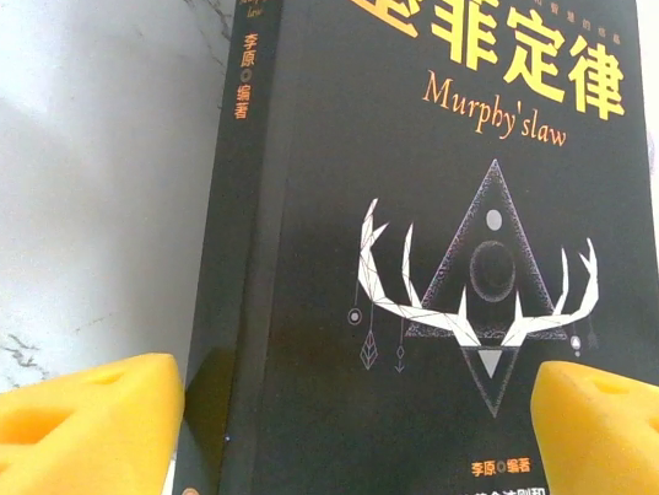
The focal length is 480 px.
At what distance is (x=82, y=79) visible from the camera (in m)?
0.115

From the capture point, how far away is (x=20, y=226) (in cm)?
10.9

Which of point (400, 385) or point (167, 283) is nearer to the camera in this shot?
point (400, 385)

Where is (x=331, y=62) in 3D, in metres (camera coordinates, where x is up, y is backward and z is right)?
(0.041, -0.104, 0.001)

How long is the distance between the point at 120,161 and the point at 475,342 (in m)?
0.102

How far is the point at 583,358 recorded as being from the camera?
0.454 ft

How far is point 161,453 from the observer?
0.294 ft

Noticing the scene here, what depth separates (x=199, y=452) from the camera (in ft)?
0.303

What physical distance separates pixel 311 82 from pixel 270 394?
64mm

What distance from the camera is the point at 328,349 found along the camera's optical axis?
9.7 cm

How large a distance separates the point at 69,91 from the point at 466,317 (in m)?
0.110

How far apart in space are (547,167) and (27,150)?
0.137 metres

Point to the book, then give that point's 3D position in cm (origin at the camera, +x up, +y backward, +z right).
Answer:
(453,251), at (-0.1, -11.9, 3.1)

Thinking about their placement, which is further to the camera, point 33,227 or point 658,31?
point 658,31

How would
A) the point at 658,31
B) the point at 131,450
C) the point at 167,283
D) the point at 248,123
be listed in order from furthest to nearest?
the point at 658,31
the point at 167,283
the point at 248,123
the point at 131,450

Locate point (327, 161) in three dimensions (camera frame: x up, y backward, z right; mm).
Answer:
(18, -101, 0)

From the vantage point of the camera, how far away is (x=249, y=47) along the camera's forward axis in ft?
0.343

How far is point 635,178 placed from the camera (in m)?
0.164
